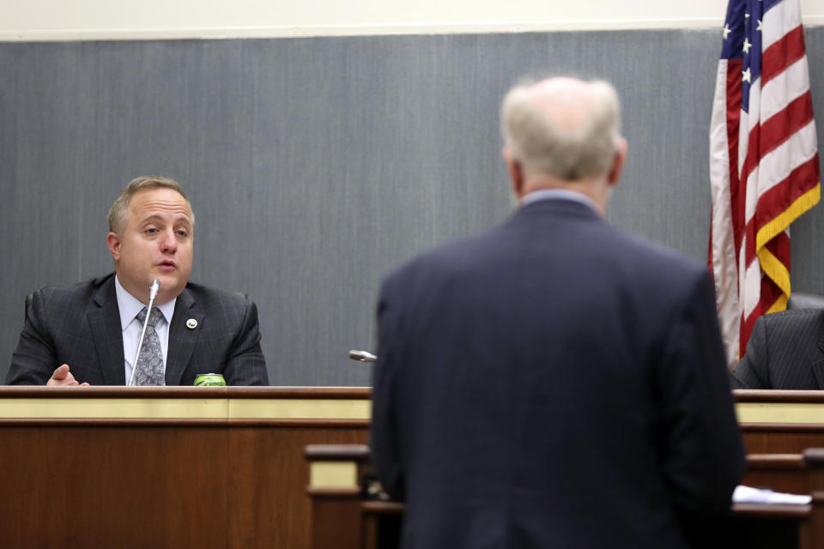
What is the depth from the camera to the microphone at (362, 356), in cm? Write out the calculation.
Edges: (348, 354), (376, 358)
Physical size across the line of sight ~ 7.8 cm
Apparent size = sqrt((376 - 348)**2 + (358 - 354)**2) = 28 px
Focal length ~ 2130 px
Distance = focal length * physical size / apparent size = 2130 * 7.8 / 28 = 593.4 cm
